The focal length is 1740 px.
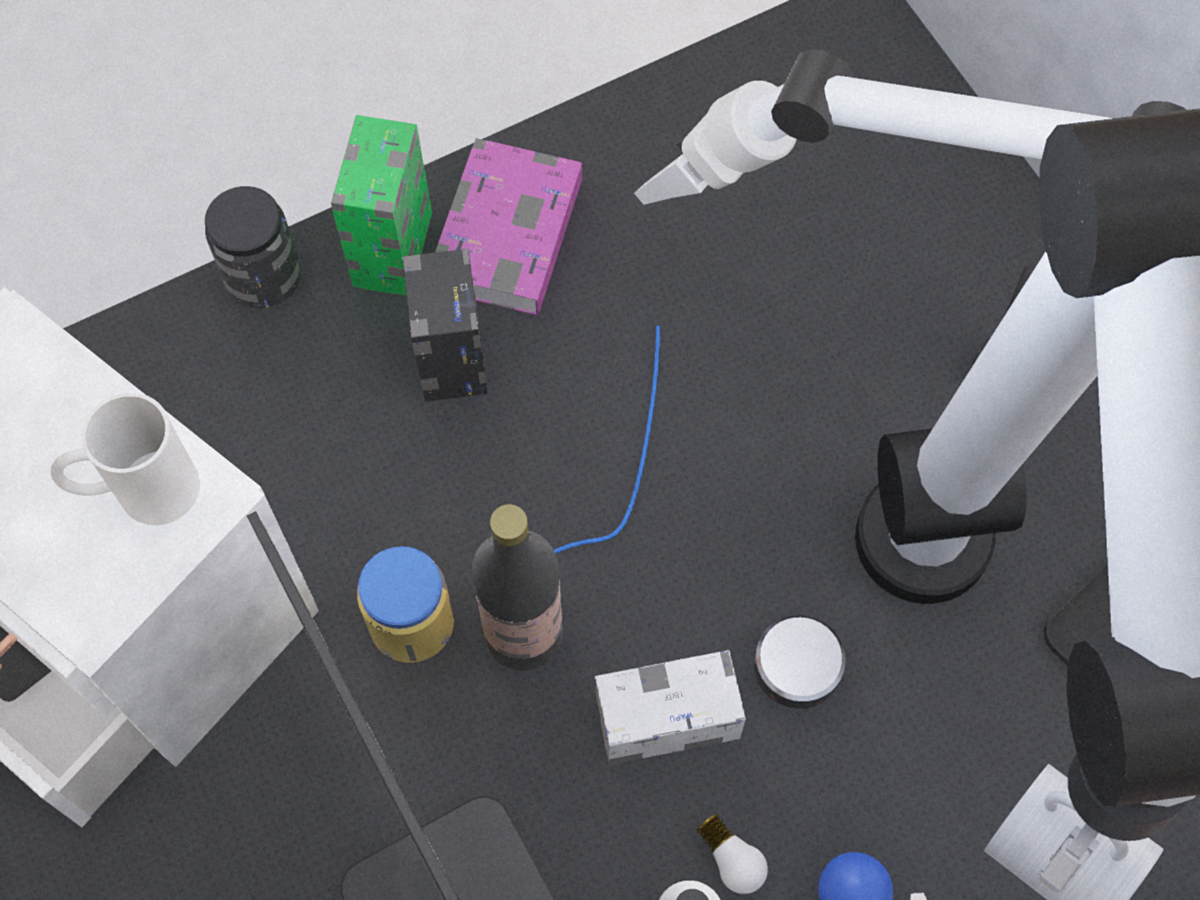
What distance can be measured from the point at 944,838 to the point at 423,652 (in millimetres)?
518

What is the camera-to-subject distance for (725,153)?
1604mm

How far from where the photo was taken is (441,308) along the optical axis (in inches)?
66.16

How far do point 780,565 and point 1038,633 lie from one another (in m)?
0.258

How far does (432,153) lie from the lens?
290.4 centimetres

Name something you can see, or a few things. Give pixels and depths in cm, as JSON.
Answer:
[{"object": "book", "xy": [511, 221], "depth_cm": 184.7}, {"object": "box", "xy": [444, 324], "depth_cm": 167.4}]

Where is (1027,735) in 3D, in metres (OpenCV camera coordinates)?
(0.407, 0.272, 1.661)

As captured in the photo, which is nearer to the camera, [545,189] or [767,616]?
[767,616]

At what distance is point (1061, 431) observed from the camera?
1.787 meters

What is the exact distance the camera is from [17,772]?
1504 mm

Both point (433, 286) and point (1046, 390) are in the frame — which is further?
point (433, 286)

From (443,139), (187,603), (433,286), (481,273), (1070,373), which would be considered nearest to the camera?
(1070,373)

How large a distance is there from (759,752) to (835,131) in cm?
70.6

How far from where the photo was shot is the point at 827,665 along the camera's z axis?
1.652 metres

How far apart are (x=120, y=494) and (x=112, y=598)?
3.56 inches

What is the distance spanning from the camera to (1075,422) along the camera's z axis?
1.791 meters

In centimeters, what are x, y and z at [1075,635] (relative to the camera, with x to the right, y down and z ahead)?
(46.3, 18.0, 169.7)

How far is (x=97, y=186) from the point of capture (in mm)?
2879
